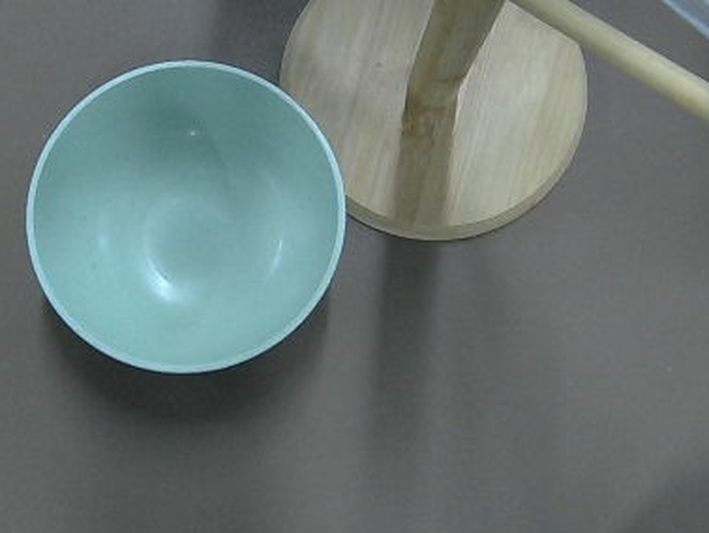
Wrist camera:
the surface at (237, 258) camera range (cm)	40.6
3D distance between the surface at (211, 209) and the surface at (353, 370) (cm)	10.2
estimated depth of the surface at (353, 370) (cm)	41.3
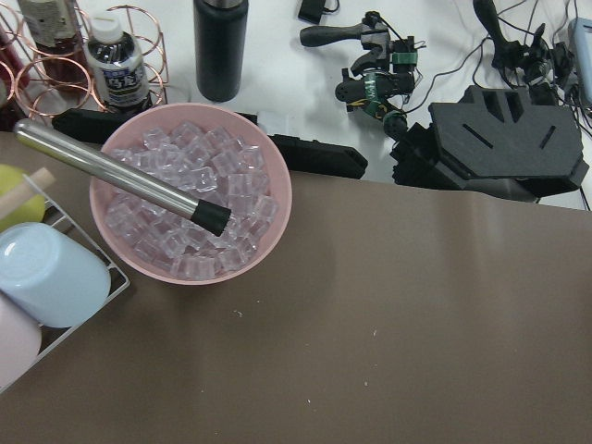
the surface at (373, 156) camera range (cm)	72.4
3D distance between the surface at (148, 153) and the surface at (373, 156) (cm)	39.5
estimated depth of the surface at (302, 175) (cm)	57.1
